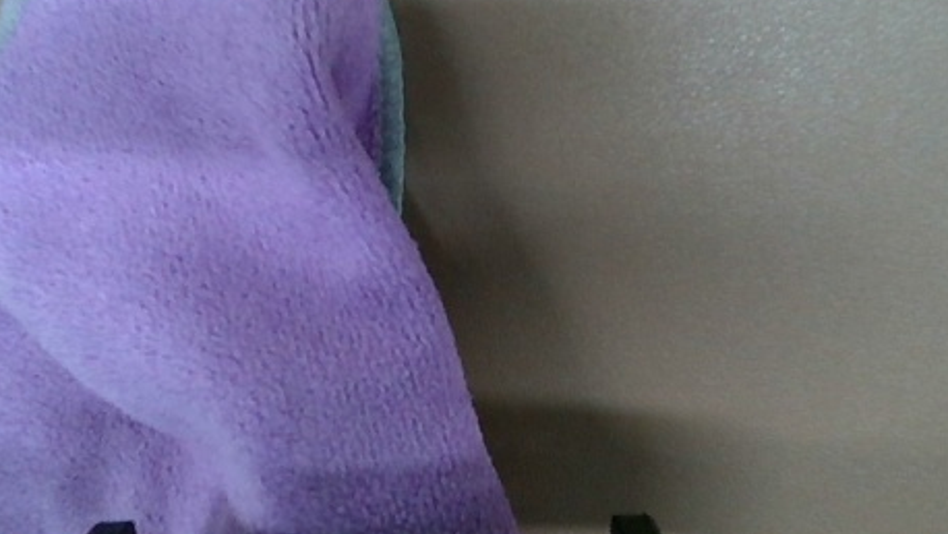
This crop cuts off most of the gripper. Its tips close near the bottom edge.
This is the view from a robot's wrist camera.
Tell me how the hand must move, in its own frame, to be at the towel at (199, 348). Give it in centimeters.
left by 3.3cm, then up by 4.0cm, then back by 0.7cm
